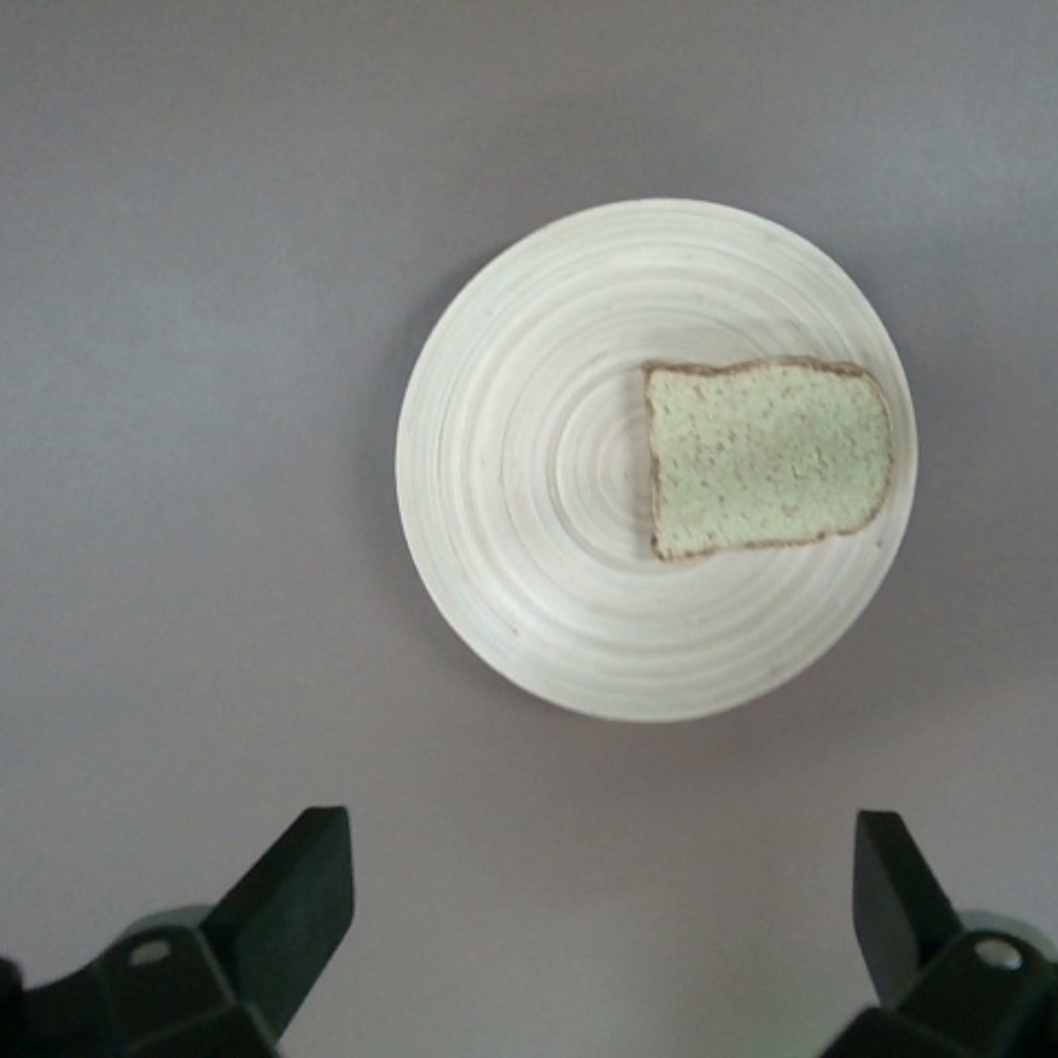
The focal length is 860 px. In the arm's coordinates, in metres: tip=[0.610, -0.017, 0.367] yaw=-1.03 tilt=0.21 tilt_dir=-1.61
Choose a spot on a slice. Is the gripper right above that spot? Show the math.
Slice: pixel (770, 450)
Spot straight below the gripper: (533, 525)
Error right in the picture ≈ 0.138 m
Error up in the picture ≈ 0.041 m
Picture right, in the arm's axes = (cos(yaw), sin(yaw)) = (cos(-1.03), sin(-1.03)) = (0.515, -0.857)
Picture up, in the arm's axes = (-sin(yaw), cos(yaw)) = (0.857, 0.515)
Move = error right · picture right + error up · picture up = 0.138 · (0.515, -0.857) + 0.041 · (0.857, 0.515) = (0.106, -0.097) m
Target = tip + move = (0.610, -0.017) + (0.106, -0.097) = (0.716, -0.114) m
Distance to move = √(0.106² + (-0.097)²) = 0.144 m
Lined up (within 0.02 m)? 0.144 ≥ 0.02, so no
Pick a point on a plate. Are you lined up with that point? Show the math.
Plate: pixel (521, 439)
Spot straight below the gripper: (533, 525)
Error right in the picture ≈ -0.005 m
Error up in the picture ≈ 0.051 m
Picture right, in the arm's axes = (cos(yaw), sin(yaw)) = (cos(-1.03), sin(-1.03)) = (0.515, -0.857)
Picture up, in the arm's axes = (-sin(yaw), cos(yaw)) = (0.857, 0.515)
Move = error right · picture right + error up · picture up = -0.005 · (0.515, -0.857) + 0.051 · (0.857, 0.515) = (0.041, 0.031) m
Target = tip + move = (0.610, -0.017) + (0.041, 0.031) = (0.651, 0.014) m
Distance to move = √(0.041² + 0.031²) = 0.051 m
Lined up (within 0.02 m)? 0.051 ≥ 0.02, so no
